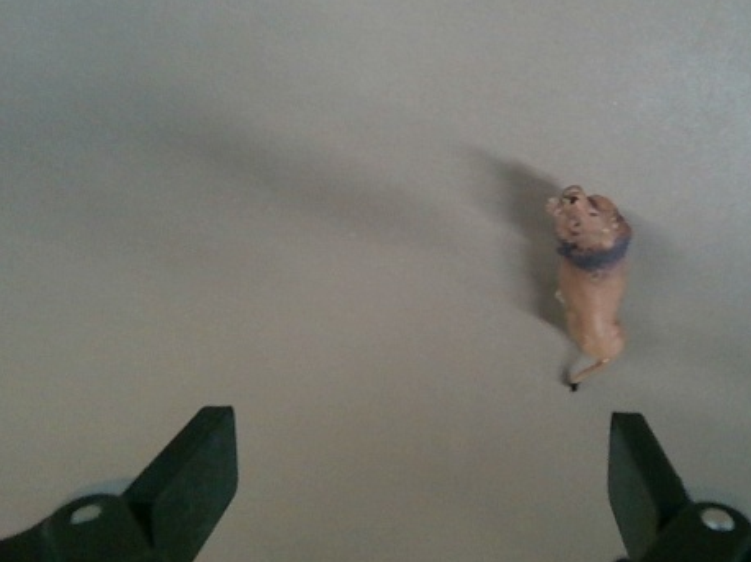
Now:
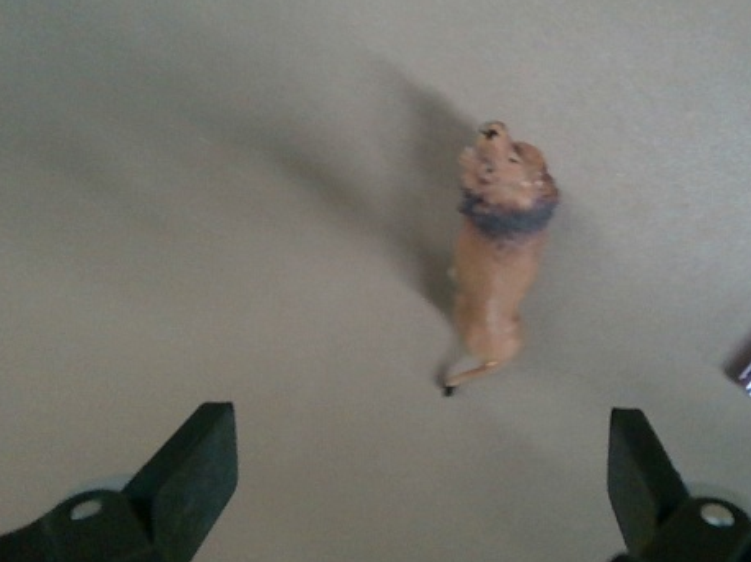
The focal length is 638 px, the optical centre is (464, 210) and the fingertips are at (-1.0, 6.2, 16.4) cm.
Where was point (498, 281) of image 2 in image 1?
[598, 299]
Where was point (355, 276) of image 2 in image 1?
[483, 311]
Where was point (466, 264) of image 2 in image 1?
[571, 290]
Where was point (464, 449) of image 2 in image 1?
[596, 430]
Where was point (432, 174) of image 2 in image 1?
[527, 223]
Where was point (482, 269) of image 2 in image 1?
[584, 292]
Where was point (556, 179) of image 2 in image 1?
[626, 213]
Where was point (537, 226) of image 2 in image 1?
[619, 256]
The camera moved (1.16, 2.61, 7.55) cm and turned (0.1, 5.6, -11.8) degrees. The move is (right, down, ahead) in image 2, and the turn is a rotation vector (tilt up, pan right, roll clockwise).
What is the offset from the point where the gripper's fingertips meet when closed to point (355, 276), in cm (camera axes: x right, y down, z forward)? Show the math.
In image 1: (483, 311)
Lens distortion: small
With the camera's turn undone = (483, 311) rotated by (-0.1, -5.6, 11.8) degrees = (400, 308)
Parallax in x = 400 − 355 = 45 px
Pixels from centre = 400 − 464 = -64 px
Depth = (focal length × move right − pixels from centre × move ahead) / parallax = (638 × 1.16 − (-64) × 7.55) / 45 = (740.08 − (-483.2)) / 45 = 1223.28 / 45 = 27.2 cm
Right of the camera = (x − centre x) × depth / focal length = (355 − 464) × 27.2 / 638 = -4.6 cm
Down from the camera = (y − centre y) × depth / focal length = (276 − 210) × 27.2 / 638 = 2.8 cm
Offset = (right, down, depth) − fingertips = (-4.6, 2.8, 27.2) − (-1.0, 6.2, 16.4) = (-3.6, -3.4, 10.8) cm
Is that point where the fingertips would close? no
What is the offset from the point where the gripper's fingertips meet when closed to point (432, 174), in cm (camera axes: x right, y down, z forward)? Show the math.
In image 1: (527, 223)
Lens distortion: small
With the camera's turn undone = (527, 223) rotated by (-0.1, -5.6, 11.8) degrees = (461, 230)
Parallax in y = 230 − 174 = 56 px
Pixels from centre = 230 − 210 = 20 px
Depth = (focal length × move down − pixels from centre × move ahead) / parallax = (638 × 2.61 − 20 × 7.55) / 56 = (1665.18 − 151) / 56 = 1514.18 / 56 = 27.0 cm
Right of the camera = (x − centre x) × depth / focal length = (432 − 464) × 27.0 / 638 = -1.4 cm
Down from the camera = (y − centre y) × depth / focal length = (174 − 210) × 27.0 / 638 = -1.5 cm
Offset = (right, down, depth) − fingertips = (-1.4, -1.5, 27.0) − (-1.0, 6.2, 16.4) = (-0.4, -7.7, 10.6) cm
Is that point where the fingertips would close? no
